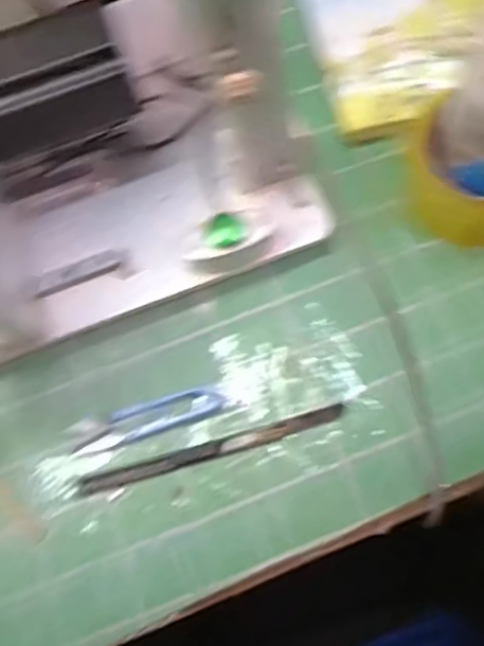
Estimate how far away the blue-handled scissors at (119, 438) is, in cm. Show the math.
Edge pixels: (72, 451), (228, 398)
Physical span across the line of sight ≈ 10.7 cm
Apparent span = √((228 − 72)² + (451 − 398)²) = 165 px
Focal length ≈ 670 px
Depth = focal length × physical span ÷ apparent span = 670 × 10.7 ÷ 165 = 43.4 cm
